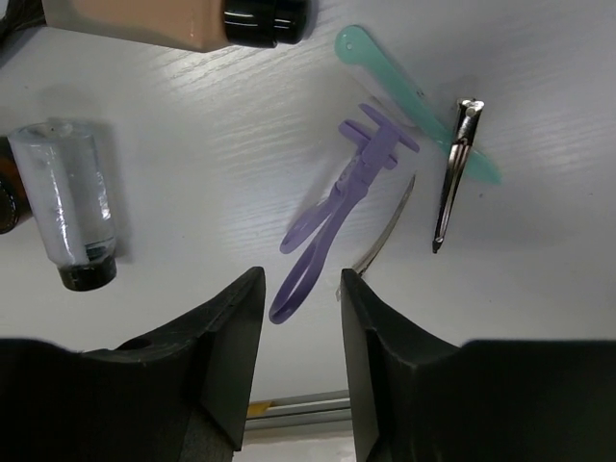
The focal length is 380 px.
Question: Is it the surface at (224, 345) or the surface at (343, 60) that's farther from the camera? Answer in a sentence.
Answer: Comparing the surface at (343, 60) and the surface at (224, 345), the more distant object is the surface at (343, 60).

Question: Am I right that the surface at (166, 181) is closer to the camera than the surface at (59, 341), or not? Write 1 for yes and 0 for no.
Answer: 1

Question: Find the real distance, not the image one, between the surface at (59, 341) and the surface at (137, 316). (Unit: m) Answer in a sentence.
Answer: From the surface at (59, 341) to the surface at (137, 316) it is 0.079 metres.

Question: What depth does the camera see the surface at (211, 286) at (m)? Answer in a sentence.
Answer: The surface at (211, 286) sits 0.244 metres from the camera.

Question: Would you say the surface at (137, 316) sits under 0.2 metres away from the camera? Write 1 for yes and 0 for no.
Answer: 0

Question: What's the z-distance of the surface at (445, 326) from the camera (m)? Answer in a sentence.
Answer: The photo places the surface at (445, 326) at a depth of 0.242 metres.

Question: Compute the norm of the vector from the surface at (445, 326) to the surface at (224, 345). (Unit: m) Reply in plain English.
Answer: Straight-line distance, the surface at (445, 326) to the surface at (224, 345): 0.189 metres.

